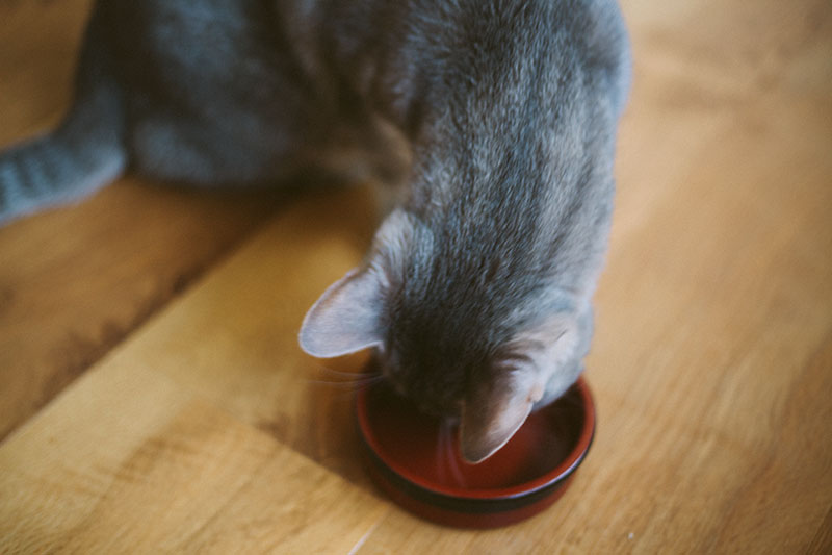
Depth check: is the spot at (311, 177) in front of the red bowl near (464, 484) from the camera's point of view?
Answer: nope
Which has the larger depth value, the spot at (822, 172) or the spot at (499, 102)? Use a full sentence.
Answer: Comparing the spot at (499, 102) and the spot at (822, 172), the more distant object is the spot at (822, 172).
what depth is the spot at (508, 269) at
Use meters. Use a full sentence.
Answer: The range from the camera to the spot at (508, 269) is 0.532 m.
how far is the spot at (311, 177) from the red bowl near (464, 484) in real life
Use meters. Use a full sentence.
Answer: In the real scene, the red bowl near (464, 484) and the spot at (311, 177) are separated by 0.276 m, point to point.
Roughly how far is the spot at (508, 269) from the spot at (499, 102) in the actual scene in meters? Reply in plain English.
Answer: Straight-line distance, the spot at (508, 269) to the spot at (499, 102): 0.096 m.
